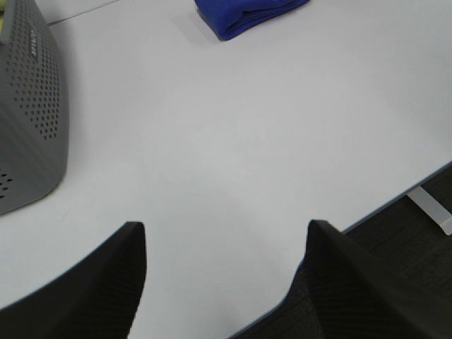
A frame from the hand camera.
**Question:** How far does the basket at (28, 120) sit from the gripper fingertips?
**Answer:** The separation between the fingertips and the basket at (28, 120) measures 32.4 cm.

